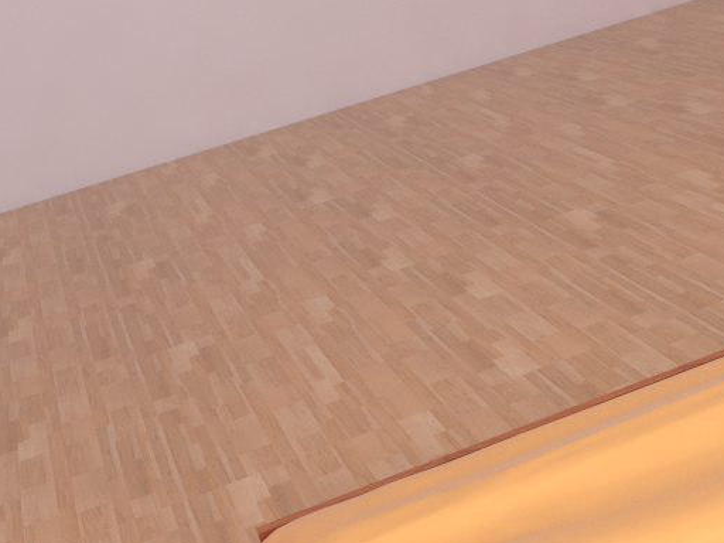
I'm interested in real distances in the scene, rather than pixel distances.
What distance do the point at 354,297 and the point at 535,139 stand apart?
124cm

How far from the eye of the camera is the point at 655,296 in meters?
2.84

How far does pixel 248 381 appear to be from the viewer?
116 inches

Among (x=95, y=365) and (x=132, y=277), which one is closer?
(x=95, y=365)

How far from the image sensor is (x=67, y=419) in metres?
2.99

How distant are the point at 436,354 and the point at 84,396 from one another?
2.93ft

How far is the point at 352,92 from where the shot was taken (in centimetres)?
534

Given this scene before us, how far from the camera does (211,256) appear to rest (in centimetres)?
388

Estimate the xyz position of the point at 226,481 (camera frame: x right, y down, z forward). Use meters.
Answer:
(-0.27, 0.42, 2.52)

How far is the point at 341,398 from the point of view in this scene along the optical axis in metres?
2.74

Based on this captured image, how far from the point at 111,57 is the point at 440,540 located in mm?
3807

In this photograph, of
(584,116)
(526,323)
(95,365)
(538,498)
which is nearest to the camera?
(538,498)

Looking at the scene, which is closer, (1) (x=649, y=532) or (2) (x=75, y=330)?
(1) (x=649, y=532)

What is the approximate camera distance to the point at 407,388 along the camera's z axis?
271 centimetres

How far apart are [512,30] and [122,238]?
2.12 metres

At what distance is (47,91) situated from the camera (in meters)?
4.97

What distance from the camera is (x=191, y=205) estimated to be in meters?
4.47

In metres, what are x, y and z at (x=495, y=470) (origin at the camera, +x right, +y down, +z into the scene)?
(0.18, 0.26, 1.67)

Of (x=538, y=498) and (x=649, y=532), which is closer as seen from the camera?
(x=649, y=532)

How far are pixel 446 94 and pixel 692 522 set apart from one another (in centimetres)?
384

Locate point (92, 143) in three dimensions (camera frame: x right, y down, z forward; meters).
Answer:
(-1.09, -0.52, 5.08)

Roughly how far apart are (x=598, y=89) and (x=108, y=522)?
2.80m

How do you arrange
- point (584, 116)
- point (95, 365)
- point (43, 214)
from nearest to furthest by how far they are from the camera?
point (95, 365)
point (584, 116)
point (43, 214)
